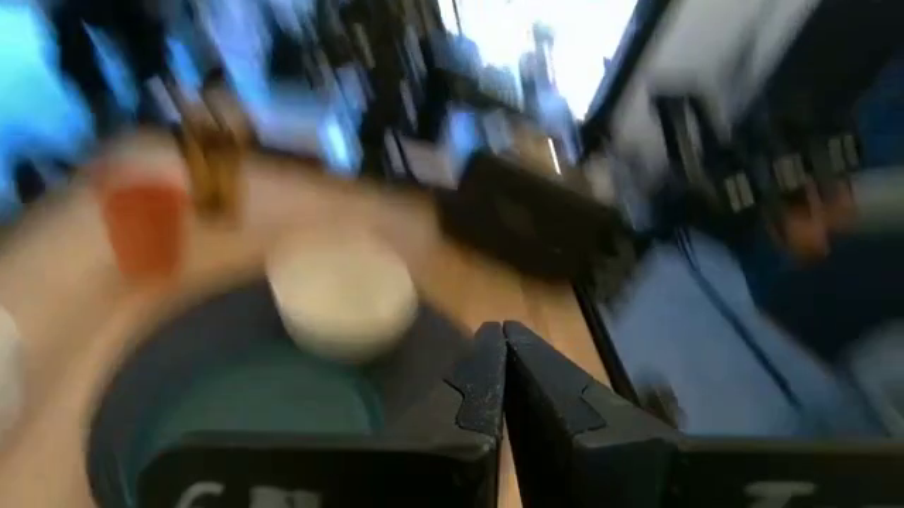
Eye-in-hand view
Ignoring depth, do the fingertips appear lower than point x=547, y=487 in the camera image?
No.
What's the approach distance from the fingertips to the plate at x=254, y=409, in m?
The plate at x=254, y=409: 0.24 meters.
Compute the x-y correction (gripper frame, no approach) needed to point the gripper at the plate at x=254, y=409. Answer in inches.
It's 8 inches to the left and 8 inches down in the gripper's frame.
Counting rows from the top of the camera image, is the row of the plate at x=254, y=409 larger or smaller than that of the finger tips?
The row number is larger for the plate at x=254, y=409.
